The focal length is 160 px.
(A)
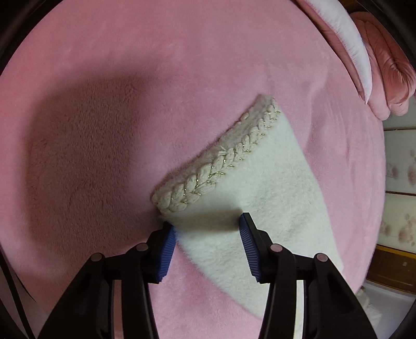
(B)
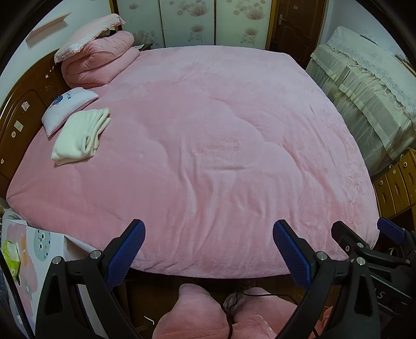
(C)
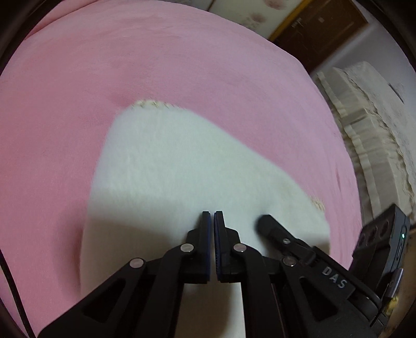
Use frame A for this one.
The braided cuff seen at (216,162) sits 108 millimetres from the camera.
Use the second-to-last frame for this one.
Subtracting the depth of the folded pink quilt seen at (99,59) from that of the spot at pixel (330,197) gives -317 millimetres.
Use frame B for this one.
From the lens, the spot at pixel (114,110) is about 701 millimetres away.
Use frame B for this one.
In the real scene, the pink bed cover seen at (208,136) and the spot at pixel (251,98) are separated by 336 millimetres, point to point.
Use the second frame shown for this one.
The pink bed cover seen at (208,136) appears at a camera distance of 579 millimetres.
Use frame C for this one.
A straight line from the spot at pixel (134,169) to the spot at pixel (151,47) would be 282 millimetres long.
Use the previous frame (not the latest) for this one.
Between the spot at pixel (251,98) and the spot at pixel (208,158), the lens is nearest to the spot at pixel (208,158).
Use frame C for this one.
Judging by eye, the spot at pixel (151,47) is 232 millimetres from the camera.
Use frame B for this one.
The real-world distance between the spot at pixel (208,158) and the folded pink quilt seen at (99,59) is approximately 1184 millimetres.
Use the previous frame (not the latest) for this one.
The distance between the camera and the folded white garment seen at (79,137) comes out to 559 millimetres.
